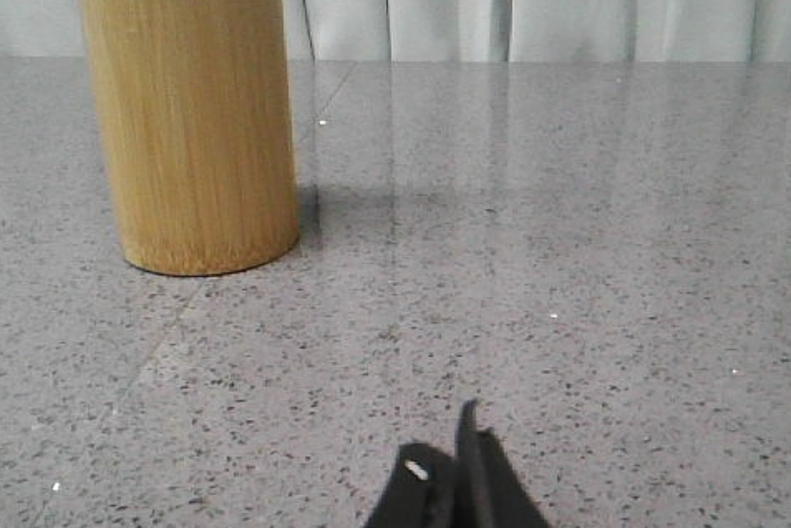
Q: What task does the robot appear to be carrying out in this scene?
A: Possibly approaching a wooden-looking cylinder.
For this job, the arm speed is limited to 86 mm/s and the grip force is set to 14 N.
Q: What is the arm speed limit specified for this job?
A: The arm speed limit is 86 mm/s.
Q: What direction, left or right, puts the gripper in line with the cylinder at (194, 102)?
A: Left, no doubt.
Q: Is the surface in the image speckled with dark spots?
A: Yes, the surface is speckled with dark spots.
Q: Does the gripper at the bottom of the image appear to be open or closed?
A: It appears closed.
